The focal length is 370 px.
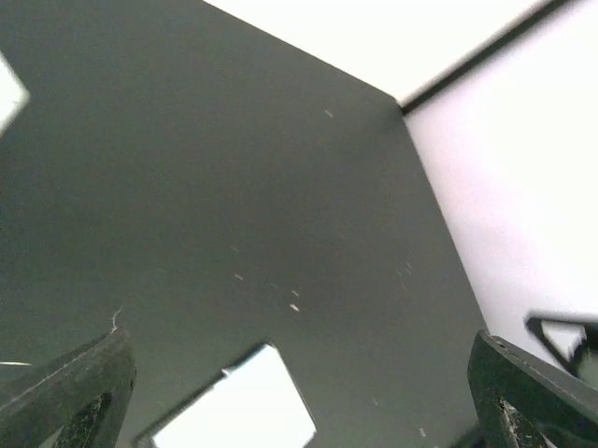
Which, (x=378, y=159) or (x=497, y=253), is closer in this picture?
(x=378, y=159)

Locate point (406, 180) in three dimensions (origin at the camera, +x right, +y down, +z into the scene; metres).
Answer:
(0.223, -0.097, 0.764)

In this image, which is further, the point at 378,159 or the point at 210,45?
the point at 378,159

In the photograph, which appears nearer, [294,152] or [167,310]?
[167,310]

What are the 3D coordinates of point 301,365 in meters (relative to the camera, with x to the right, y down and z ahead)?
(0.001, 0.153, 0.405)

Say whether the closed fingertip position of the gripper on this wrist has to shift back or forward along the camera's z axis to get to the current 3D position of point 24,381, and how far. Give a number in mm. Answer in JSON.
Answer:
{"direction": "back", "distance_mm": 30}

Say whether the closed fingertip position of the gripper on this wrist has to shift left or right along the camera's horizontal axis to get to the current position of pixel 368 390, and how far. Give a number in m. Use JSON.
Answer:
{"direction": "right", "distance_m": 0.085}

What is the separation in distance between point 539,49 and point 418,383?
70.7 centimetres

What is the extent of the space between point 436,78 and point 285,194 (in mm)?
601

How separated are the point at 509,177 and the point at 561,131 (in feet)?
0.407

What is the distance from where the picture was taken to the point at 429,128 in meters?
0.916

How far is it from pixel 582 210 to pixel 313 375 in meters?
0.619

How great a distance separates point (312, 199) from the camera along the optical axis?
53.4 cm

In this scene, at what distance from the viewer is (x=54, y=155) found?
321mm

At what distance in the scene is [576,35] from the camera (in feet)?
2.293

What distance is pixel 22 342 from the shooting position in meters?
0.256

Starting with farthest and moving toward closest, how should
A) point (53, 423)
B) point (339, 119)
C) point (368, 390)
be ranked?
point (339, 119) > point (368, 390) > point (53, 423)

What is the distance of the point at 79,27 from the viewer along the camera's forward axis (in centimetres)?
39.1

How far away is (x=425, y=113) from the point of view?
924 mm

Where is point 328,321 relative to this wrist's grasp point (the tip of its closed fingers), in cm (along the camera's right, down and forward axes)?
(3.5, 8.5, 36.3)

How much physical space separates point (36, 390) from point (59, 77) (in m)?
0.387

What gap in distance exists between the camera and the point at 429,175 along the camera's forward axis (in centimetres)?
91.1

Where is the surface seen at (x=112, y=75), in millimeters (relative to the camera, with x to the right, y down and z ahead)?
(-203, -165, 394)

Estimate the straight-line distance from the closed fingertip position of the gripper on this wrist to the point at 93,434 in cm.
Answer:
5.0

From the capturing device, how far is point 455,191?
86.3 centimetres

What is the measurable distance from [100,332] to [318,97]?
52.5cm

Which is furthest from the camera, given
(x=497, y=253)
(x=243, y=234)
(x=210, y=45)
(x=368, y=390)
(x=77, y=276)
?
(x=497, y=253)
